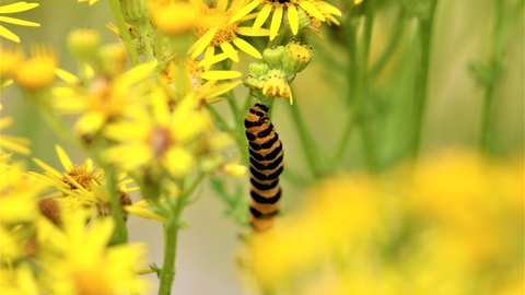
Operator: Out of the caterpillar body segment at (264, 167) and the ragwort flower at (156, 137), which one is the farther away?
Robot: The caterpillar body segment.
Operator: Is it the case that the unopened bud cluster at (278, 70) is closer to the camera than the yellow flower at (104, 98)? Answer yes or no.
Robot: No.
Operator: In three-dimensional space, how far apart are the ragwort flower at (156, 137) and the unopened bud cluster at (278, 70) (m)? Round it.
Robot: Roughly 0.04 m.
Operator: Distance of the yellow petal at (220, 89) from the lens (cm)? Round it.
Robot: Roughly 17 cm.
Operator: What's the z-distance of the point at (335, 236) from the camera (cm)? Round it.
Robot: Roughly 24 cm.
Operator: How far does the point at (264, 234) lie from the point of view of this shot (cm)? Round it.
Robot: Roughly 22 cm.
